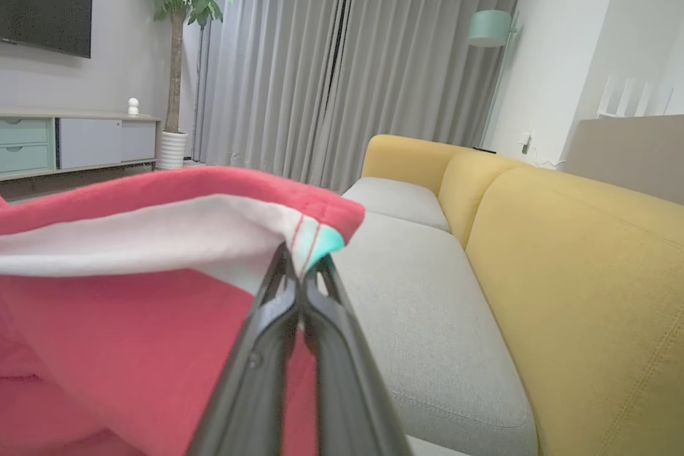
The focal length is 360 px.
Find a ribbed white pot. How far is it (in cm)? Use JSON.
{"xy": [172, 139], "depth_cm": 328.8}
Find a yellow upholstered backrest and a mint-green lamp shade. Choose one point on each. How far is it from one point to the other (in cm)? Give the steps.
Yellow upholstered backrest: at (620, 275), depth ≈ 51.3 cm
Mint-green lamp shade: at (490, 25), depth ≈ 262.2 cm
Gap in the image plane ≈ 180.5 cm
Depth gap = 262.2 - 51.3 = 210.9 cm
Straight-line distance = √(gap in the image plane² + depth gap²) = √(180.5² + 210.9²) = 277.6 cm
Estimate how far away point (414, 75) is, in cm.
335.2
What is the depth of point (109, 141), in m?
2.551
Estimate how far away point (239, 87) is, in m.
3.841
